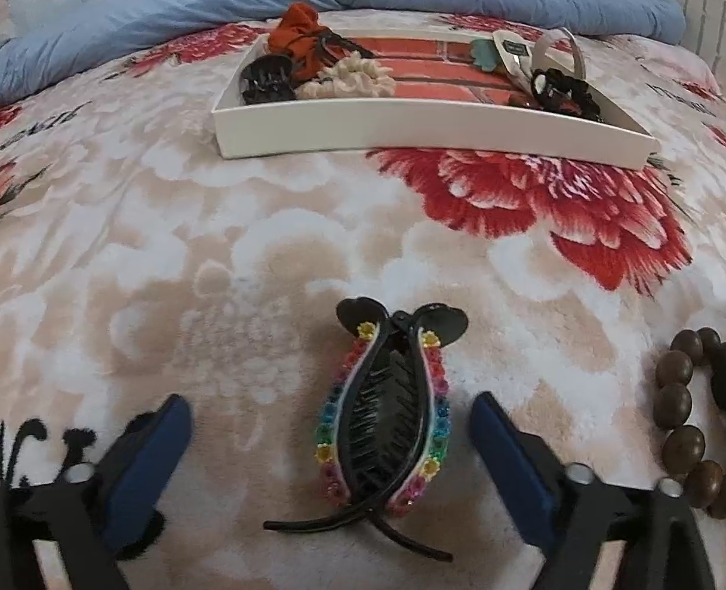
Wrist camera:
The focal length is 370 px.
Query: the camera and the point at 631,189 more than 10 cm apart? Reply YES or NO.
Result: YES
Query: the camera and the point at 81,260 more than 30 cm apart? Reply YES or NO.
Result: NO
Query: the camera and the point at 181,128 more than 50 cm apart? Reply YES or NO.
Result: NO
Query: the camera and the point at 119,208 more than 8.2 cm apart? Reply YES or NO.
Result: YES
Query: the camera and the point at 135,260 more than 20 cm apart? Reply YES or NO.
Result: NO
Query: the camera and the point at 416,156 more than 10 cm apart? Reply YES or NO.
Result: YES
